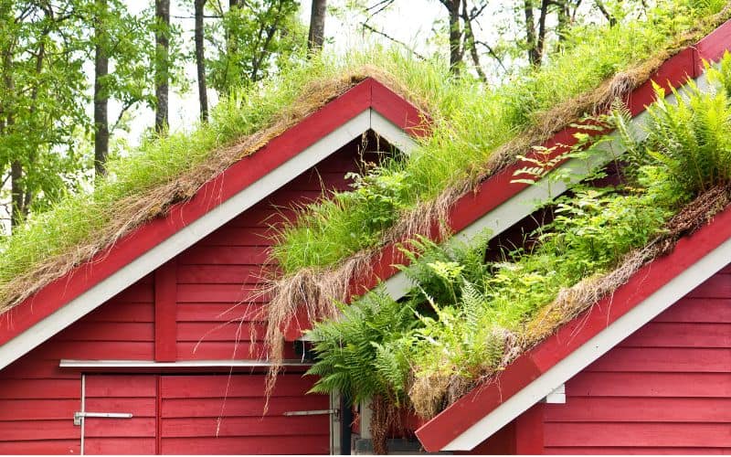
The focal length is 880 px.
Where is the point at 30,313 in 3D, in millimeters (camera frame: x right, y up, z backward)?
(-2793, -713, -7367)

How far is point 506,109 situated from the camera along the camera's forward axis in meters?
7.46

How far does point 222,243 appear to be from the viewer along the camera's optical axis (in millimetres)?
8391

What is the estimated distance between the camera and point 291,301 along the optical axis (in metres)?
7.17

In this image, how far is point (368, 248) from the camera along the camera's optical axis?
23.4ft

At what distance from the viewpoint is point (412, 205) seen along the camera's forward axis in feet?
23.5

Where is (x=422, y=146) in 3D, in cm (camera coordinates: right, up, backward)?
(50, 71, -772)

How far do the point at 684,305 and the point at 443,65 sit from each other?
450cm

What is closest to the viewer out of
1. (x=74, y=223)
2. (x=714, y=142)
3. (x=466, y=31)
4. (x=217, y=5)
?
(x=714, y=142)

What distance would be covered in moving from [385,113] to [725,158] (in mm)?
3408

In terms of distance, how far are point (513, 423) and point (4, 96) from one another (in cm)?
1620

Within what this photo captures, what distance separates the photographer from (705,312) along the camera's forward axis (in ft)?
18.3

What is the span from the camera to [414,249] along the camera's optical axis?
690cm

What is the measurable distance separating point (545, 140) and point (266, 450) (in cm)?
392

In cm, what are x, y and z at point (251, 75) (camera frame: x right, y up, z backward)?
(-263, 354, -2042)

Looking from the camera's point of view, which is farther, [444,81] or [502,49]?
[502,49]

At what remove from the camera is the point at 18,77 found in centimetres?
1833

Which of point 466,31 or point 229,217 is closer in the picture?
point 229,217

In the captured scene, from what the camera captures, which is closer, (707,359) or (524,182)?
(707,359)

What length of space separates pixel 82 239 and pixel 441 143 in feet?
10.7

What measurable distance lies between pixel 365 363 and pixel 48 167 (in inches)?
587

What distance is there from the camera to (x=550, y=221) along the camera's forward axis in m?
7.48

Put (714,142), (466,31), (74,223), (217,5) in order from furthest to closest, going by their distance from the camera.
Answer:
1. (217,5)
2. (466,31)
3. (74,223)
4. (714,142)
